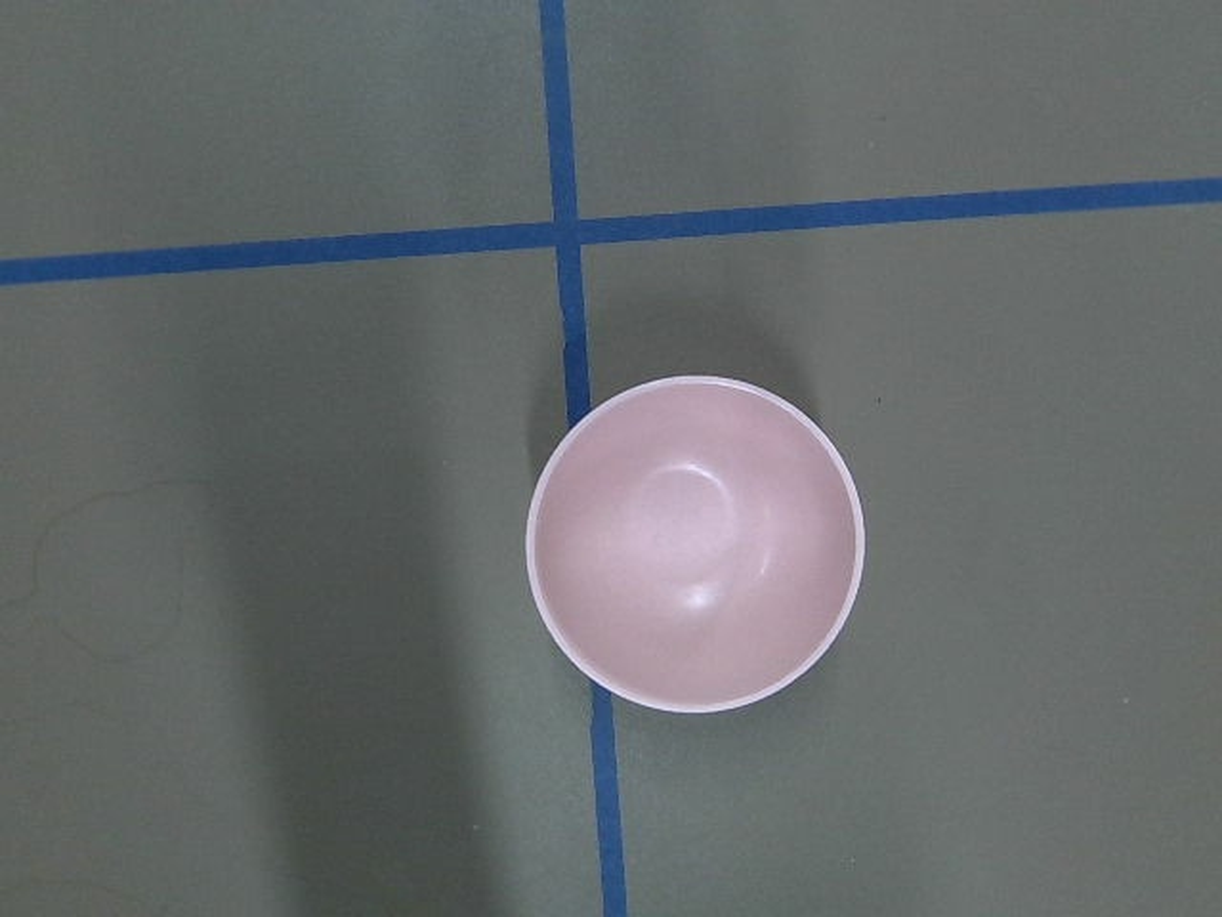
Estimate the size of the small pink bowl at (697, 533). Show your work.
Actual size ≈ 12.3 cm
Edge pixels: (527, 544), (863, 544)
Apparent size = 863 - 527 = 336 px
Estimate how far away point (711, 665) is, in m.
0.347
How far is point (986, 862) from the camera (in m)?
0.389
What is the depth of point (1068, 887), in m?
0.391
